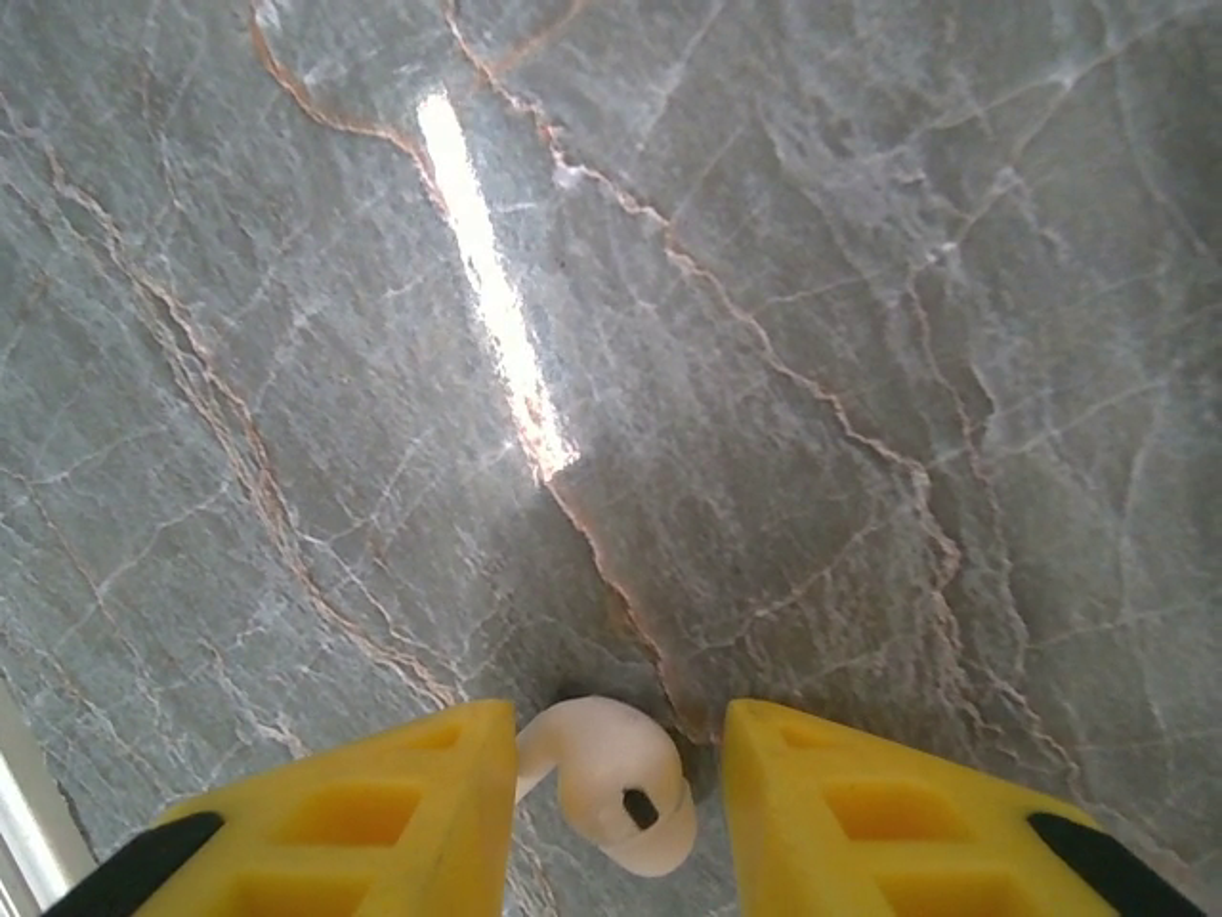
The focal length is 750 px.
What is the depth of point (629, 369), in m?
0.084
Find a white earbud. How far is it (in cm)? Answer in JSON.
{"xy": [625, 793], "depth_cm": 8.3}
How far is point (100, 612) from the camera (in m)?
0.117
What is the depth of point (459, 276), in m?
0.086
